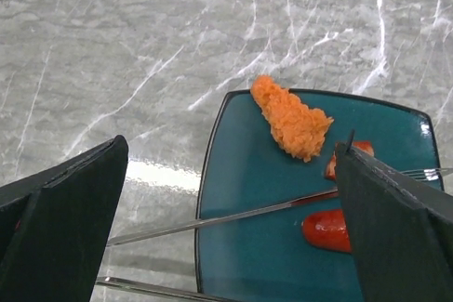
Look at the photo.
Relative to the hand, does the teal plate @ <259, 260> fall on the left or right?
right
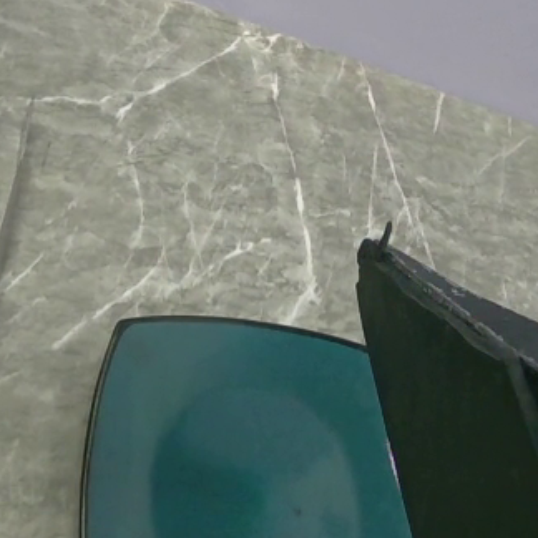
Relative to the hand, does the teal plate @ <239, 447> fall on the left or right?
right
